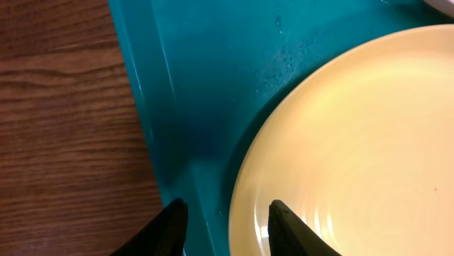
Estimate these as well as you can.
Question: Along the direction of approach, how far does the pale yellow-green plate at <350, 155> lie ahead of the tips? A rough figure will do.
Answer: 3 cm

Question: The turquoise tray at <220, 54>: lateral and vertical shift needed to align the TCP? A rough figure will do.
Answer: left: 0 cm; up: 5 cm

Question: Tell me the distance from the camera to the turquoise tray at <220, 54>. A rough figure will do.
Answer: 12 cm

